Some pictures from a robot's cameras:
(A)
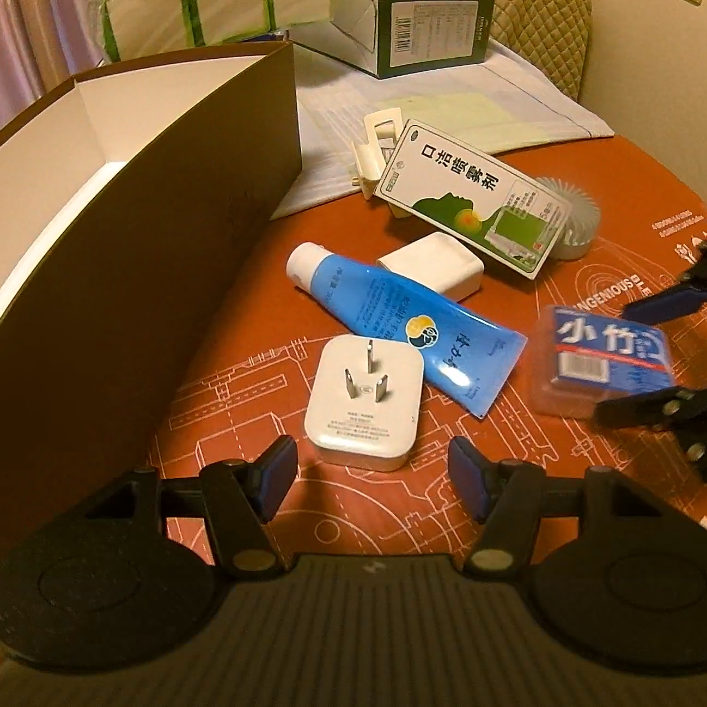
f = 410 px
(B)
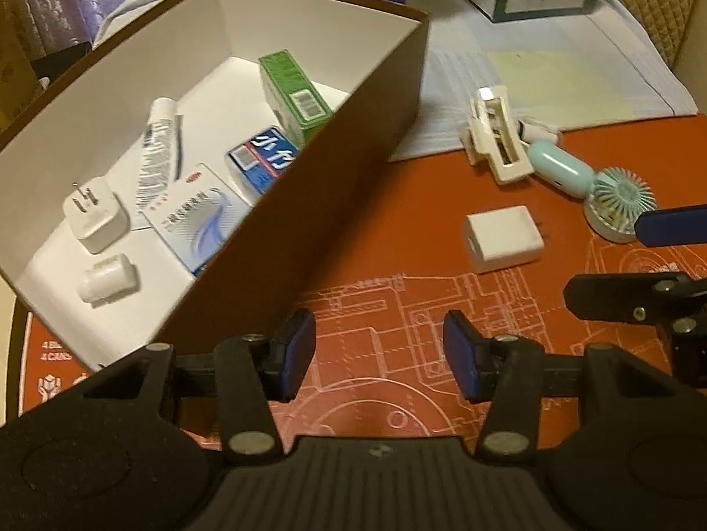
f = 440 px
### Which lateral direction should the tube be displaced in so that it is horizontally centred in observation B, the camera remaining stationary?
Right.

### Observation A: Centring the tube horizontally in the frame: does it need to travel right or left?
Left.

